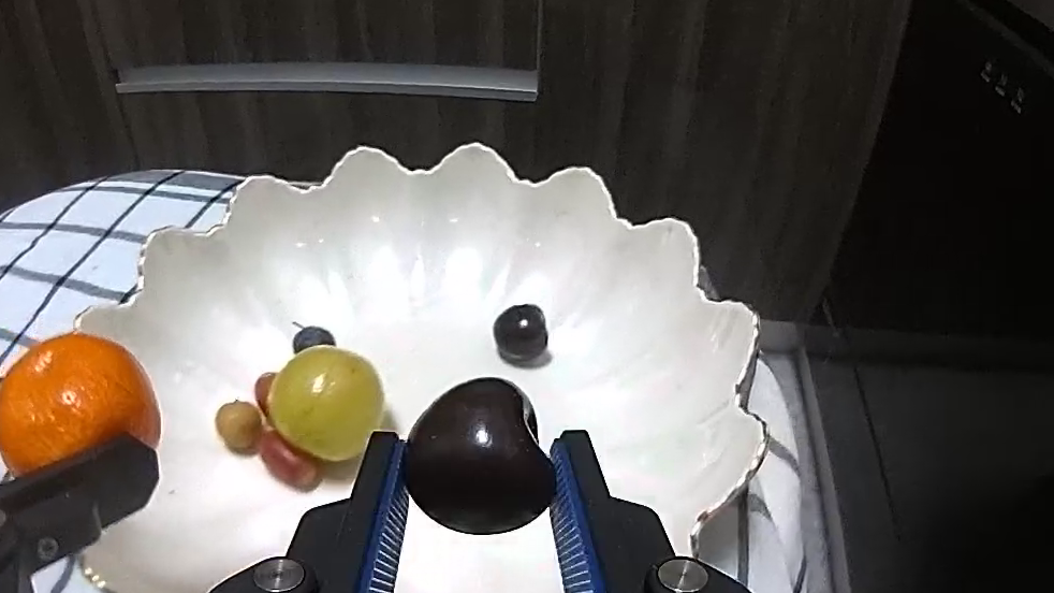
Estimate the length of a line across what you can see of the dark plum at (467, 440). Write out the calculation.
True size ~ 2.7 cm
Edge pixels: (450, 389), (499, 534)
Size in the image = sqrt((499 - 450)**2 + (534 - 389)**2) = 153 px
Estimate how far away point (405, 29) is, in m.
0.717
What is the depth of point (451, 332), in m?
0.340
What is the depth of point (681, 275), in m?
0.288
